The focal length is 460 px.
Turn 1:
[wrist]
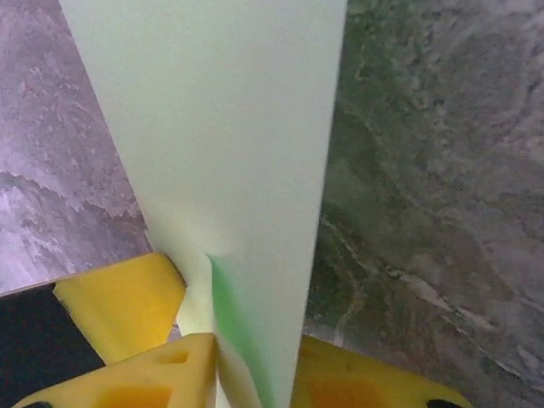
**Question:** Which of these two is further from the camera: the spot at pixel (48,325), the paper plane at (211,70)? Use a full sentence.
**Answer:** In this photo, of the spot at pixel (48,325) and the paper plane at (211,70), the more distant one is the spot at pixel (48,325).

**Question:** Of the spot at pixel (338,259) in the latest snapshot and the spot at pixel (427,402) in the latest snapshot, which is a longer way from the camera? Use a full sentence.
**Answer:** Between the spot at pixel (338,259) in the latest snapshot and the spot at pixel (427,402) in the latest snapshot, the object deeper in the scene is the spot at pixel (338,259) in the latest snapshot.

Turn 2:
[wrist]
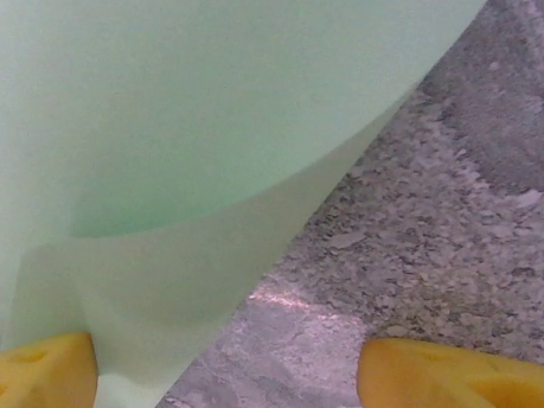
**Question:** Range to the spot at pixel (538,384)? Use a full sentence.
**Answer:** The spot at pixel (538,384) sits 2.9 in from the camera.

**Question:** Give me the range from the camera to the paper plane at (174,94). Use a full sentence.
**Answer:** In camera coordinates, the paper plane at (174,94) has a depth of 3.1 in.

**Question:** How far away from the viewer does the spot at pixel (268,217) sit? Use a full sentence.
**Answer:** From where the picture was taken, the spot at pixel (268,217) is about 3.3 in away.

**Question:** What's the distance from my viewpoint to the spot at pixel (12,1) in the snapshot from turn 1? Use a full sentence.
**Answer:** The depth of the spot at pixel (12,1) in the snapshot from turn 1 is 5.9 in.

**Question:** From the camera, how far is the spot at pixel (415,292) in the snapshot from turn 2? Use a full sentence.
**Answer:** The depth of the spot at pixel (415,292) in the snapshot from turn 2 is 3.4 in.

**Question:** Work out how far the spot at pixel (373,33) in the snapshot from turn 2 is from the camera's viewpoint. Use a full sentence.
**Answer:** Measured from the camera, the spot at pixel (373,33) in the snapshot from turn 2 is 2.7 in away.

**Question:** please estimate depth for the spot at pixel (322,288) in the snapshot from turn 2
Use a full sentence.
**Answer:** The camera is separated from the spot at pixel (322,288) in the snapshot from turn 2 by 3.5 in.

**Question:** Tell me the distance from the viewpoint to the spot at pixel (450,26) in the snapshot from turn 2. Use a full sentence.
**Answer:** The range from the camera to the spot at pixel (450,26) in the snapshot from turn 2 is 2.7 in.

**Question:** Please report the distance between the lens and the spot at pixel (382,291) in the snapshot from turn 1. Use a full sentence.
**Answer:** The spot at pixel (382,291) in the snapshot from turn 1 appears at a camera distance of 3.3 in.

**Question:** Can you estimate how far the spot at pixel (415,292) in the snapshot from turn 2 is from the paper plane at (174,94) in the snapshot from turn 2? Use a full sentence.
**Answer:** A string stretched from the paper plane at (174,94) in the snapshot from turn 2 to the spot at pixel (415,292) in the snapshot from turn 2 would measure 2.2 in.

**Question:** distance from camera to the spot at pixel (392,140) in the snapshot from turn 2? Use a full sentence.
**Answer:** From where the picture was taken, the spot at pixel (392,140) in the snapshot from turn 2 is about 3.0 in away.

